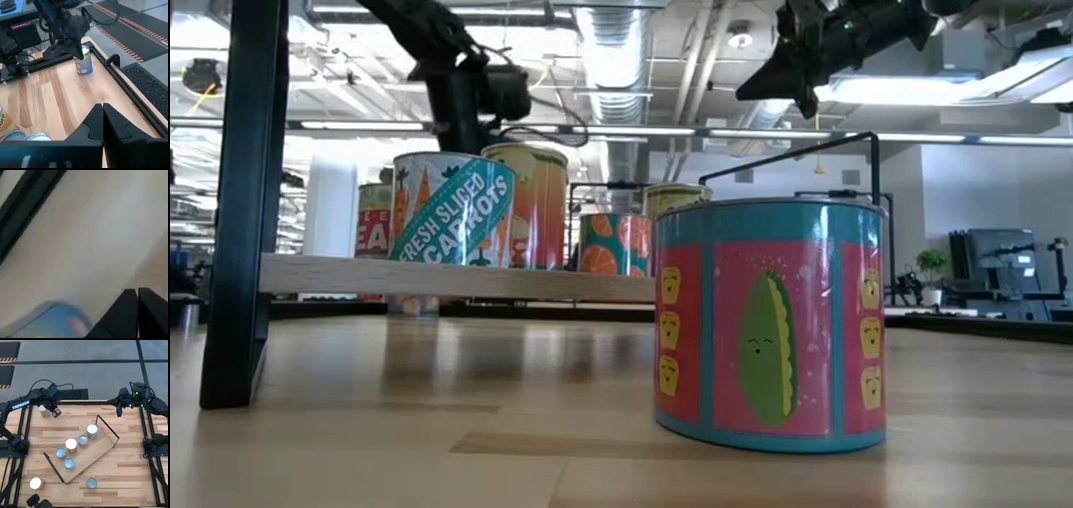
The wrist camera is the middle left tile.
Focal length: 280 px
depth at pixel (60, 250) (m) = 0.241
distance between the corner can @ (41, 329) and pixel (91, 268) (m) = 0.067
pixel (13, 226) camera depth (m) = 0.238
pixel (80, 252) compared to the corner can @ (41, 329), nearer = corner can @ (41, 329)
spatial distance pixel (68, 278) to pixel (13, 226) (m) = 0.062
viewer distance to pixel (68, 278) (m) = 0.241
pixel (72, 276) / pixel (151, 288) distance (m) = 0.066
